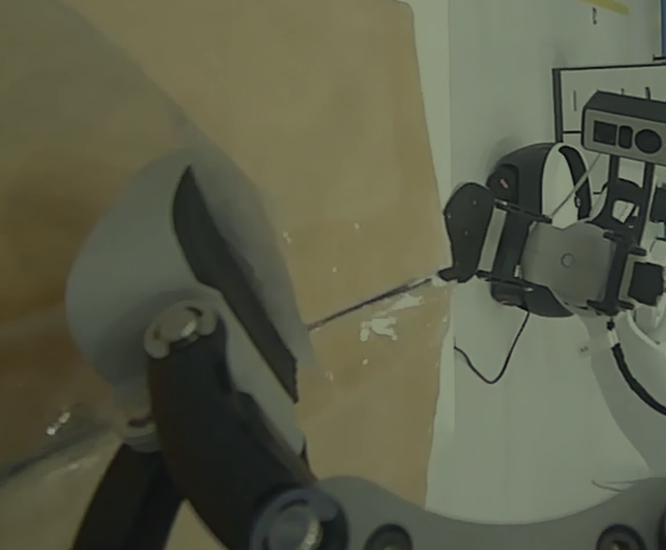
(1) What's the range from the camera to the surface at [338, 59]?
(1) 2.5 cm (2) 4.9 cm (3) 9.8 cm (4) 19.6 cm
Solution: 4
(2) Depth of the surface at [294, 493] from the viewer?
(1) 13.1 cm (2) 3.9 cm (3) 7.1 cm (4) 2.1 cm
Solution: 3
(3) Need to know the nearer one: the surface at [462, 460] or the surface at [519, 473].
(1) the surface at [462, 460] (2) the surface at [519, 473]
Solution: 1
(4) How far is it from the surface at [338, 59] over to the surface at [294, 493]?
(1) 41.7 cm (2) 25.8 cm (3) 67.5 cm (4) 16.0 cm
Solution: 4
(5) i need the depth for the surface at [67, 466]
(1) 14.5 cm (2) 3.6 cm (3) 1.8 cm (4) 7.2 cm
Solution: 1
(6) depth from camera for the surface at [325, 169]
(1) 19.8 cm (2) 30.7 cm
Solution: 1
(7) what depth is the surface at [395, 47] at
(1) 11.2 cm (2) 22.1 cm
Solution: 2
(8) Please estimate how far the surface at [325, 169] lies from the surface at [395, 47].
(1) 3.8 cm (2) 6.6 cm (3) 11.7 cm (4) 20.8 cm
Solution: 2
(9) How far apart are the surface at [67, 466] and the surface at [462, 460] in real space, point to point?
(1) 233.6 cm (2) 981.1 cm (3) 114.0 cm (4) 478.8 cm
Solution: 1
